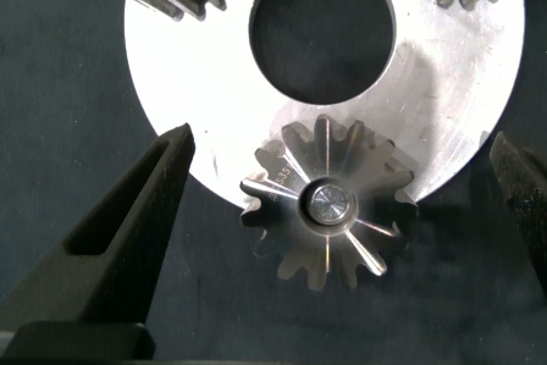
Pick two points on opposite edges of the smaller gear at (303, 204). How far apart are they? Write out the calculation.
Physical span ≈ 4.4 cm
Edges: (248, 208), (407, 197)
Span in the image = sqrt((407 - 248)^2 + (208 - 197)^2) = 159 px
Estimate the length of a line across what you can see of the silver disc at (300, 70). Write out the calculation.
Physical span ≈ 13.4 cm
Edges: (131, 70), (515, 70)
Span in the image = 515 - 131 = 384 px
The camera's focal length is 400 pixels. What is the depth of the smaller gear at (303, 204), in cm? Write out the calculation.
Depth = focal length * physical span / span in the image = 400 * 4.4 / 159 = 11.1 cm
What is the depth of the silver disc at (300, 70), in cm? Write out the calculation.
Depth = focal length * physical span / span in the image = 400 * 13.4 / 384 = 14.0 cm
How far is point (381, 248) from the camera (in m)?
0.106
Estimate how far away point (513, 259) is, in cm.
15.2
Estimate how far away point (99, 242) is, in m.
0.085
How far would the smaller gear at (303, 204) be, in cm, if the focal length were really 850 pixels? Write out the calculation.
Depth = focal length * physical span / span in the image = 850 * 4.4 / 159 = 23.5 cm
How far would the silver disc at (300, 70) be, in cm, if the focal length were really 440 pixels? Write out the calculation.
Depth = focal length * physical span / span in the image = 440 * 13.4 / 384 = 15.4 cm
